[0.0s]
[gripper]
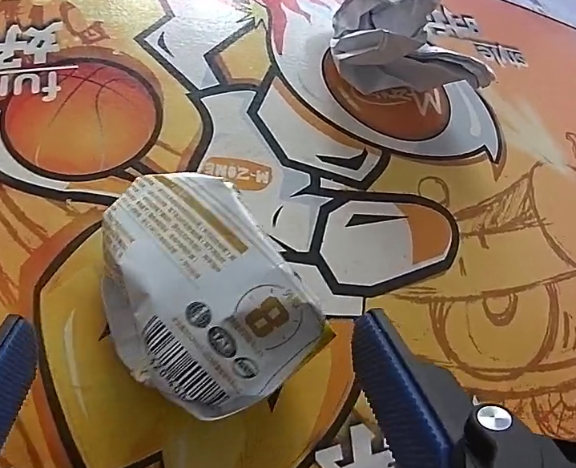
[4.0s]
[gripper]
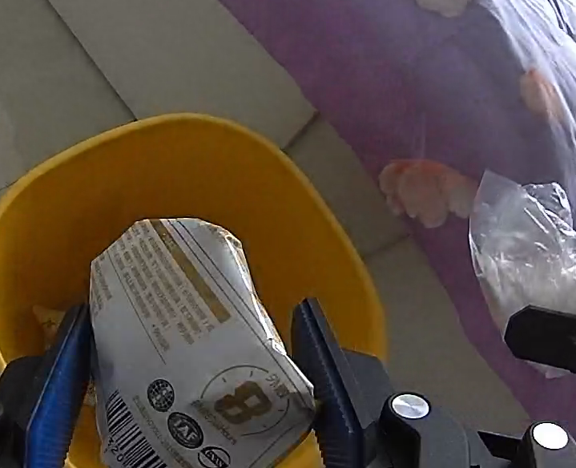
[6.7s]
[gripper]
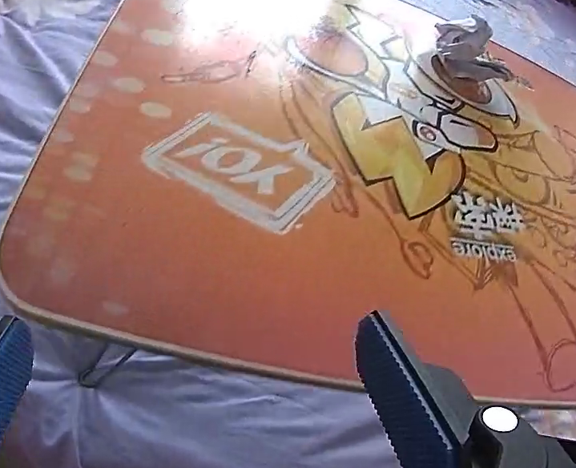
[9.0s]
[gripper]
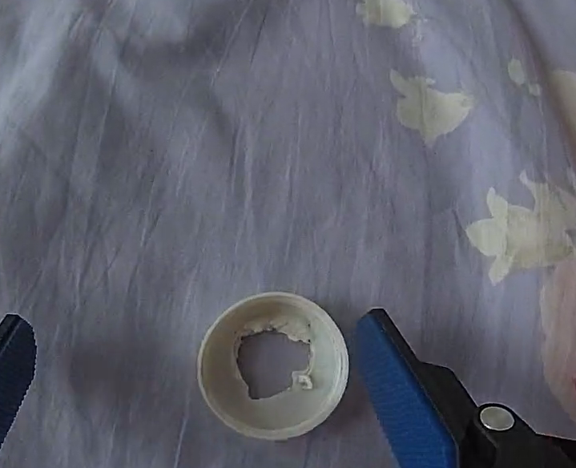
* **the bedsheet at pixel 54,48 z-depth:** 14.1 cm
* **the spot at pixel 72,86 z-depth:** 13.8 cm
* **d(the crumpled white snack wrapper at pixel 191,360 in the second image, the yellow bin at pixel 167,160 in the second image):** 24.2 cm
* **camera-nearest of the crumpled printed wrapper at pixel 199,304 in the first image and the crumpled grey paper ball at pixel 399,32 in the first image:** The crumpled printed wrapper
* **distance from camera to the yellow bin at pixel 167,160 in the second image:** 31.2 cm
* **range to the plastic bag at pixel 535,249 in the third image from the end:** 16.0 cm
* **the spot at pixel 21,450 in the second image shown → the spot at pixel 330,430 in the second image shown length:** 5.5 cm
